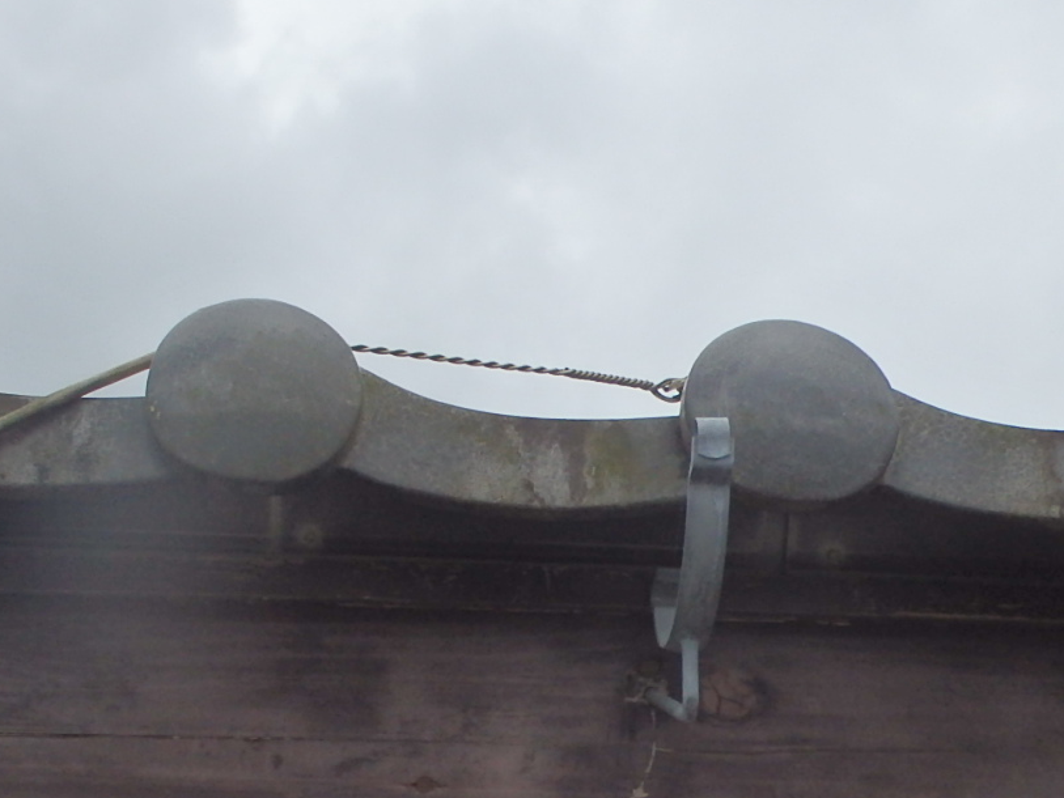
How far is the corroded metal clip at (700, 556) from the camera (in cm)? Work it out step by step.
Edge pixels: (715, 417), (665, 714)
Actual size ≈ 15.2 cm
Size in the image = √((715 − 665)² + (714 − 417)²) = 301 px
Focal length ≈ 2030 px
Distance = focal length × actual size ÷ size in the image = 2030 × 15.2 ÷ 301 = 102.5 cm
